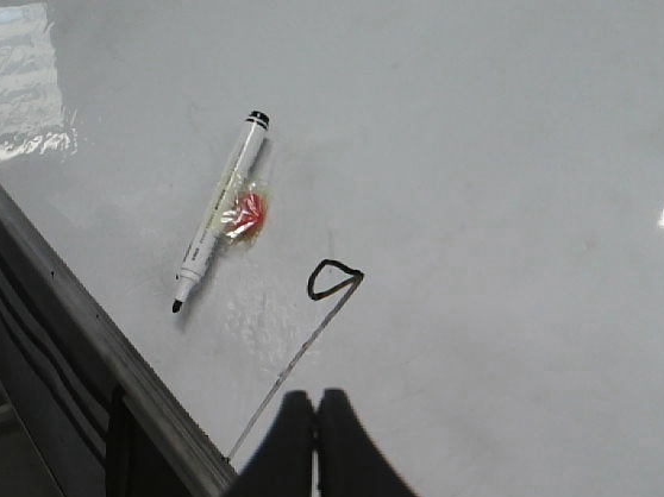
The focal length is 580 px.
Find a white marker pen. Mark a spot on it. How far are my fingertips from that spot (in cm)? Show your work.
Where the fingertips would meet: at (323, 431), depth ≈ 11.7 cm
White marker pen: at (198, 256), depth ≈ 36.7 cm
Forward = object depth - fingertip depth = 36.7 - 11.7 = 25.0 cm
Right of the fingertips ≈ -7.8 cm
Down from the fingertips ≈ -4.2 cm
Straight-line distance = √(forward² + right² + down²) = √(25.0² + (-7.8)² + (-4.2)²) = 26.5 cm
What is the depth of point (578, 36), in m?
0.316
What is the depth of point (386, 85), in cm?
36.3
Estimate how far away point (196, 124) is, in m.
0.429
